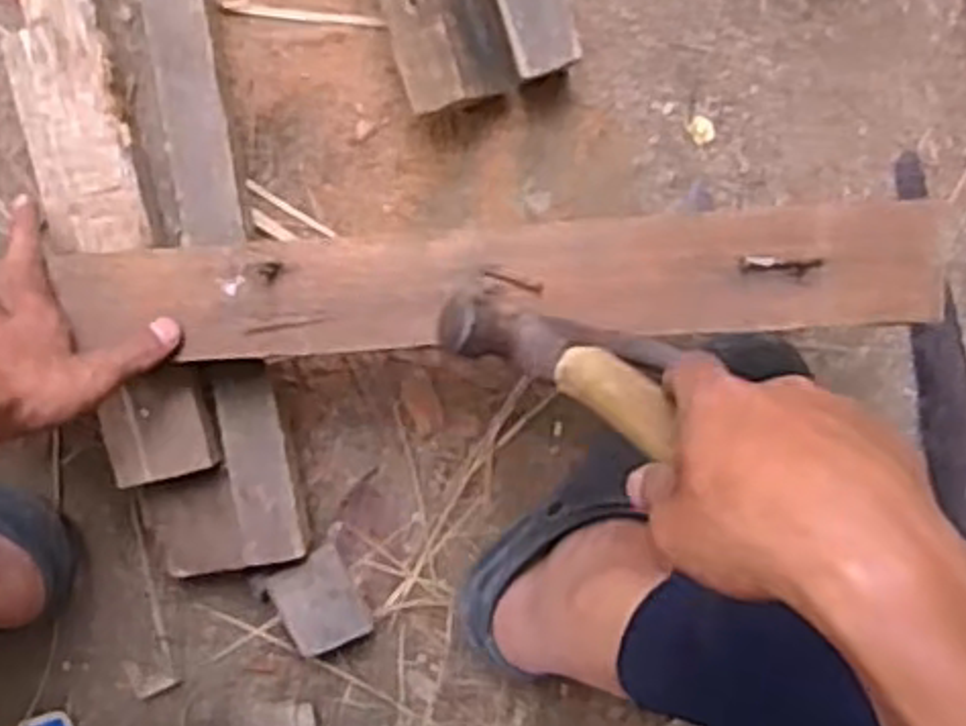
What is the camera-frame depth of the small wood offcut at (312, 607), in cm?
77.0
